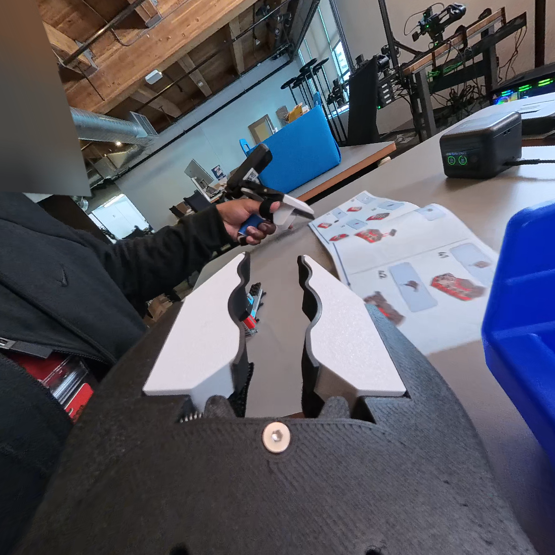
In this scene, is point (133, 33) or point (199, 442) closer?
point (199, 442)

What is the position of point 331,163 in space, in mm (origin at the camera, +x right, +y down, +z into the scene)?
(260, -552, 1123)

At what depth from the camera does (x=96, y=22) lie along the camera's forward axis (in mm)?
3163

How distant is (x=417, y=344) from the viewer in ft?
0.563

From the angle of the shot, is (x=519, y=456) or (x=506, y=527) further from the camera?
(x=519, y=456)

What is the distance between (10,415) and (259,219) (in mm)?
404

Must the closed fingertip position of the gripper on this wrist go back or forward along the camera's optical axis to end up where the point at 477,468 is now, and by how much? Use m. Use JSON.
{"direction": "back", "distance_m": 0.103}

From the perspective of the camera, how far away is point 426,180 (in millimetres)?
376

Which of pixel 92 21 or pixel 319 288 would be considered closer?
pixel 319 288

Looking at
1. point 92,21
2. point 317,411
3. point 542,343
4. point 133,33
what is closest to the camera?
point 542,343

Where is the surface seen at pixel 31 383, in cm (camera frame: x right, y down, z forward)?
(-20.4, 8.8, 19.3)

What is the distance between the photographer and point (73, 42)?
3.206 m

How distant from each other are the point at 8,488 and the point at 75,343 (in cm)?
12.1

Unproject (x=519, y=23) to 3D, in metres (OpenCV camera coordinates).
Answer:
(1.848, -1.934, 1.775)

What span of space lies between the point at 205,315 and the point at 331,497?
0.063 meters

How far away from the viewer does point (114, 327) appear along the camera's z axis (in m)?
0.307

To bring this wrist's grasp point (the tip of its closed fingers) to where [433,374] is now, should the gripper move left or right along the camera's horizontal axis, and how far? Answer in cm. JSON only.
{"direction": "right", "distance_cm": 4.8}

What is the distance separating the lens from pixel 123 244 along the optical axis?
467mm

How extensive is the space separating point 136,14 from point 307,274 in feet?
17.085

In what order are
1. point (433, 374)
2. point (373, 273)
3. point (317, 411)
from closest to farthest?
1. point (433, 374)
2. point (317, 411)
3. point (373, 273)

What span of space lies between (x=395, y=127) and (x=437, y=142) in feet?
13.990

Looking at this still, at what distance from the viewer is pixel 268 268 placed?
410mm

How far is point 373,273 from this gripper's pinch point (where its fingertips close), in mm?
142

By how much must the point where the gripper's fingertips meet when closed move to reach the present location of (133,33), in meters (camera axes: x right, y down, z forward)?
(-2.103, -3.553, 3.255)

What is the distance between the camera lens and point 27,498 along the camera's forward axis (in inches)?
6.70

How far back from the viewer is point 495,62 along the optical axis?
77.48 inches

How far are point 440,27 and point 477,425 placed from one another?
302.8 cm
